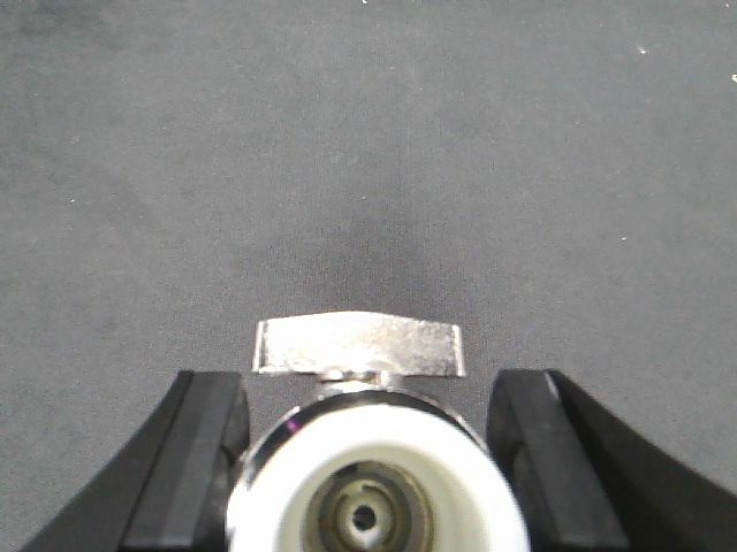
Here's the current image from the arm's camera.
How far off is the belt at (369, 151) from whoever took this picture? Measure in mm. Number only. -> 502
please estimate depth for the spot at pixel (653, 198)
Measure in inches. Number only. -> 18.4
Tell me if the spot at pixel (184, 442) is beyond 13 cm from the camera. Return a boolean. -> false
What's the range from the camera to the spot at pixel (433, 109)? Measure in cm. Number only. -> 52.7
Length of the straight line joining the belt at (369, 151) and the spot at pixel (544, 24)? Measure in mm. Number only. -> 240
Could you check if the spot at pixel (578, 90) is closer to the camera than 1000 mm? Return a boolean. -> true
